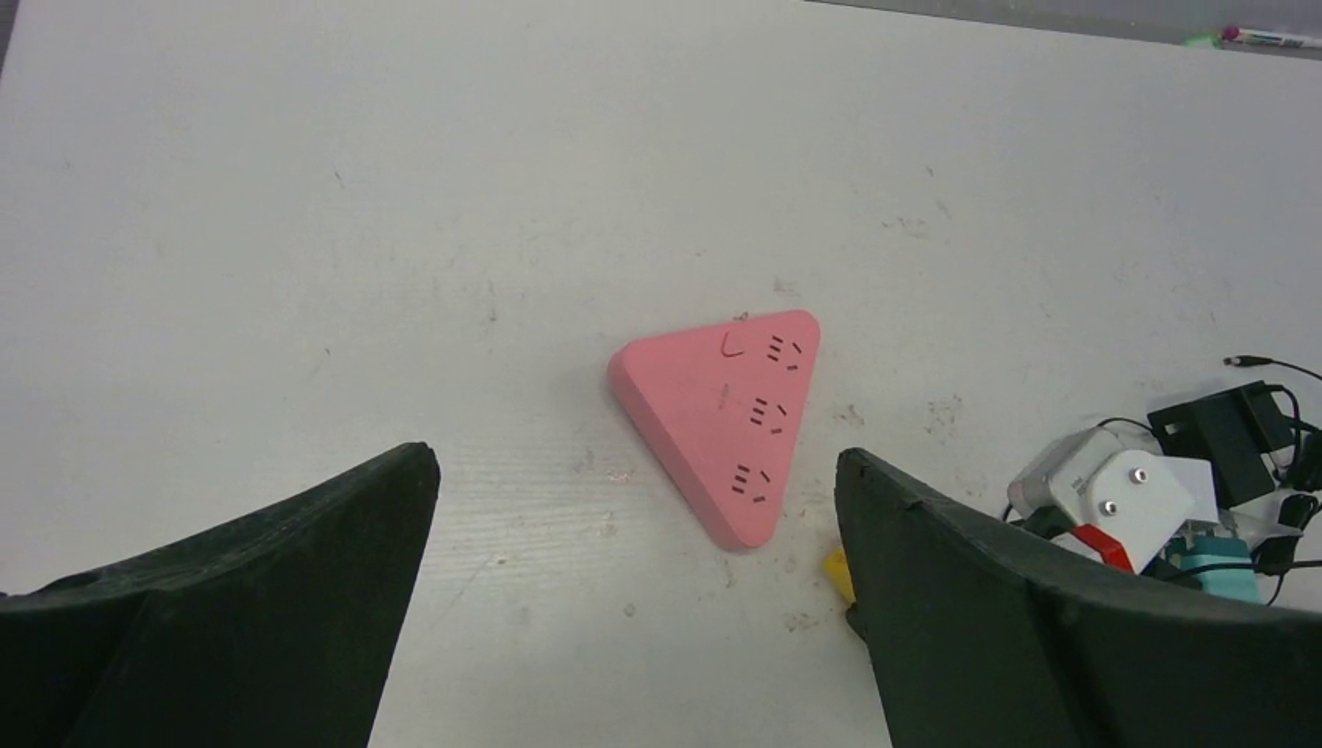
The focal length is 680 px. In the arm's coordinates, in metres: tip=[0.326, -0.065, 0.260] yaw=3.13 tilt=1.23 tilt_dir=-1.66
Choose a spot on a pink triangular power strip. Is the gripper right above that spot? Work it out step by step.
Pink triangular power strip: pixel (708, 382)
Spot straight below the gripper: (559, 556)
Error right in the image ≈ 0.076 m
Error up in the image ≈ 0.095 m
Image right, in the arm's axes = (cos(yaw), sin(yaw)) = (cos(3.13), sin(3.13)) = (-1.000, 0.012)
Image up, in the arm's axes = (-sin(yaw), cos(yaw)) = (-0.012, -1.000)
Move = error right * image right + error up * image up = 0.076 * (-1.000, 0.012) + 0.095 * (-0.012, -1.000) = (-0.077, -0.094) m
Target = tip + move = (0.326, -0.065) + (-0.077, -0.094) = (0.249, -0.159) m
Length of the move = sqrt((-0.077)^2 + (-0.094)^2) = 0.122 m
Lined up (within 0.02 m)? 0.122 >= 0.02, so no
